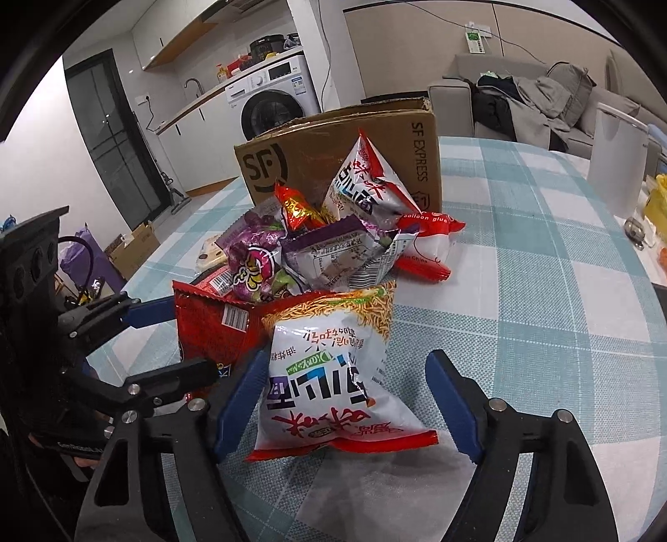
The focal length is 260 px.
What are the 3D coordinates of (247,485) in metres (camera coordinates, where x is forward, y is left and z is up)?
(0.115, 0.061, -0.122)

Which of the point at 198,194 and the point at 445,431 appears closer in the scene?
the point at 445,431

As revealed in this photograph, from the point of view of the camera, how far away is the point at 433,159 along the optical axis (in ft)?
0.634

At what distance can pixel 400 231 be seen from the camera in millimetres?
172

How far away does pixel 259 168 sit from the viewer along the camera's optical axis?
0.817 feet

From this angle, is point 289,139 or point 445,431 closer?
point 445,431

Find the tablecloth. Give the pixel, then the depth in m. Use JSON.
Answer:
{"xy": [520, 292], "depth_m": 0.167}

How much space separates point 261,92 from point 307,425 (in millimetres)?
1892

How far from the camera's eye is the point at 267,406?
106 millimetres

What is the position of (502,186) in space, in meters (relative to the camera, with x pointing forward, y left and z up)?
(0.279, -0.213, 0.138)

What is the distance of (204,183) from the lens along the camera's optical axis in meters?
2.219

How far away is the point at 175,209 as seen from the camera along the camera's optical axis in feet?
7.509

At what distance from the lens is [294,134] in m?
0.208

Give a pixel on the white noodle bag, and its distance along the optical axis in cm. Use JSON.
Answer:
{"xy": [333, 383], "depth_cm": 10.0}

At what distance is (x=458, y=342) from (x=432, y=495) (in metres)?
0.099

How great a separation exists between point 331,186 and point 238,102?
1904mm

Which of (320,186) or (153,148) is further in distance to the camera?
(153,148)

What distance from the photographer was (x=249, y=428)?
144 millimetres

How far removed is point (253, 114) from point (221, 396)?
1967 mm
